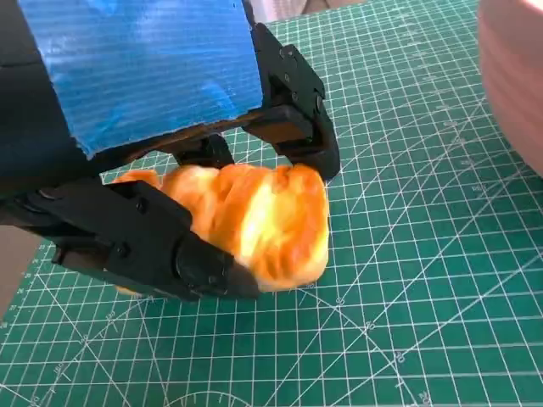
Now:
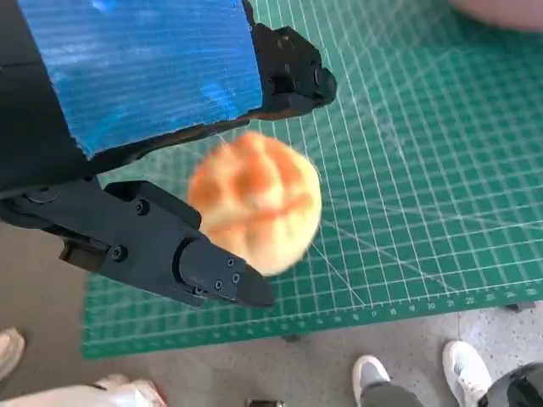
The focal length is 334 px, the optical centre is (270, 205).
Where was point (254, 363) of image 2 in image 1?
out of view
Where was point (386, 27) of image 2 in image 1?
[429, 189]
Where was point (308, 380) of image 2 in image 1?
out of view
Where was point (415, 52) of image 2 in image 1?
[476, 240]
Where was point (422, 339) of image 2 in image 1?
out of view
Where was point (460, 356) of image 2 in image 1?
out of view
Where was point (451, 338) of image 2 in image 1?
out of view
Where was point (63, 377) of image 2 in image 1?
out of view
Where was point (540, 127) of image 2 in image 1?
out of view
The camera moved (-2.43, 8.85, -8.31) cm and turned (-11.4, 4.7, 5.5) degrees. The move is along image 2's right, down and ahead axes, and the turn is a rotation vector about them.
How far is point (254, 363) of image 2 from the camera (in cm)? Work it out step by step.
Match in image 1: out of view, so can't triangulate
Depth ≈ 81.2 cm
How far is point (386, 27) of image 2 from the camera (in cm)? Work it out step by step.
Match in image 1: (429, 189)
Lens distortion: small
Corrected for the turn = (429, 189) rotated by (11.4, -4.7, -5.5) degrees = (396, 109)
Disparity in y = 109 - 27 = 82 px
Pixels from centre = 109 - 205 = -96 px
Depth = (focal length * move down - pixels from centre * move ahead) / disparity = (334 * 8.85 - (-96) * (-8.31)) / 82 = (2955.9 - 797.76) / 82 = 2158.14 / 82 = 26.3 cm
